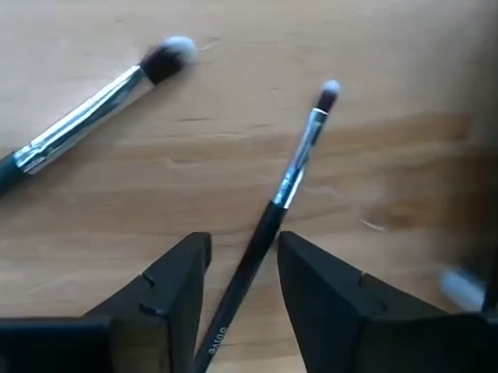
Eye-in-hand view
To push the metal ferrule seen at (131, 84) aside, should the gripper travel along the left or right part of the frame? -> left
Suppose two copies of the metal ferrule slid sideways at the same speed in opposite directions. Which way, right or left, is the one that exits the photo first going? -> left
